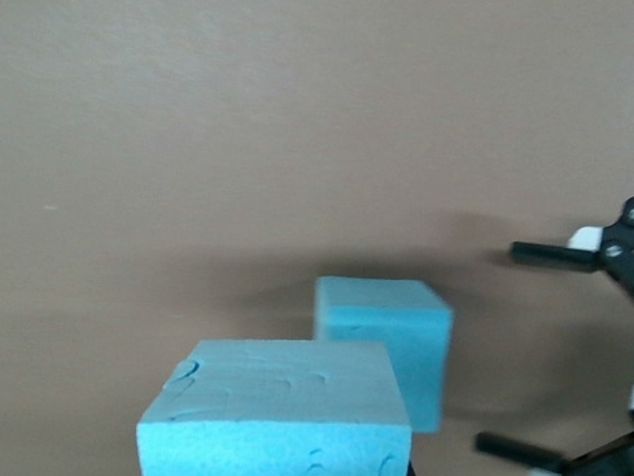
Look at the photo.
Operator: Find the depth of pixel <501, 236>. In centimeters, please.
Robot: Depth: 30.4 centimeters.
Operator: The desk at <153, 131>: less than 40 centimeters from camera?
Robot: yes
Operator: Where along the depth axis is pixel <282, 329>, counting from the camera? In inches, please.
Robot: The camera is 11.9 inches from pixel <282, 329>.
